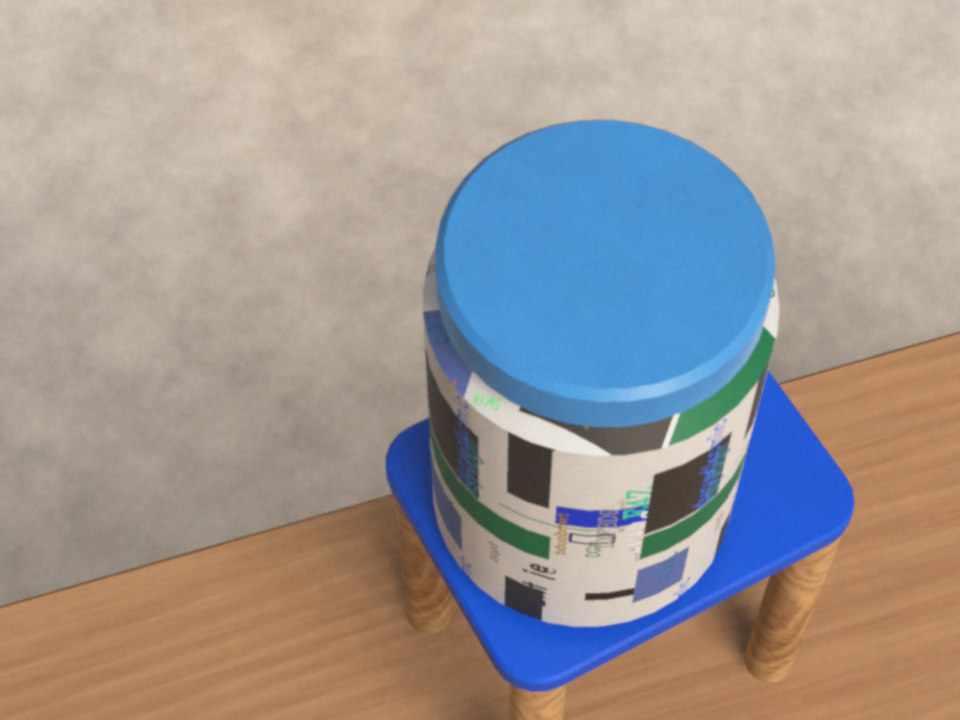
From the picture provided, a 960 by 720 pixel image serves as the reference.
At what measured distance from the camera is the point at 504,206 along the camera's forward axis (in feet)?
1.347

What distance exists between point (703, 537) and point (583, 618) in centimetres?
4.0

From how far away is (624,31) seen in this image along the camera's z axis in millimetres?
1535

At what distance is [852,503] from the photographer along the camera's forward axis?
50.9 cm

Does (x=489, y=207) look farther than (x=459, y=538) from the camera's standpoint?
No

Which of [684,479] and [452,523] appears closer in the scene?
[684,479]

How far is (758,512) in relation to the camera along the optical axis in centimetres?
50.7

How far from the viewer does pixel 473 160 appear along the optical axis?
57.76 inches

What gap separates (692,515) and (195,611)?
23.0 centimetres

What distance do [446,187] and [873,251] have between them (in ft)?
1.096

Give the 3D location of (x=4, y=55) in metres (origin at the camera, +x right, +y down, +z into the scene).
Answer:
(-0.391, -0.250, 1.523)

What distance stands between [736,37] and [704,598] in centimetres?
109.9

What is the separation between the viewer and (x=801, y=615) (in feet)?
1.822

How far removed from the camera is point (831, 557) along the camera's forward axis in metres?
0.524

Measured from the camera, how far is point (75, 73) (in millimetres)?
1514

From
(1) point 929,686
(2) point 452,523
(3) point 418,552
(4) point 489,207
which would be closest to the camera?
(4) point 489,207

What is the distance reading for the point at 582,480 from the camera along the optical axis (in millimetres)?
412

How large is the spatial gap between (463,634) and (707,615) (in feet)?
0.266

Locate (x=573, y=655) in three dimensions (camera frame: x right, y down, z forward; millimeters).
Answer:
(25, 78, 486)

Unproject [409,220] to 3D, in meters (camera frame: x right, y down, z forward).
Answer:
(-0.055, -0.108, 1.438)

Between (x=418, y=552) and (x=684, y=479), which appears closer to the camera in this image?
(x=684, y=479)

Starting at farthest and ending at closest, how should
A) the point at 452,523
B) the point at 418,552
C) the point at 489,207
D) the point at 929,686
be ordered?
the point at 929,686 → the point at 418,552 → the point at 452,523 → the point at 489,207

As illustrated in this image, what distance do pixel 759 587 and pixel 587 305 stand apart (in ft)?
0.816
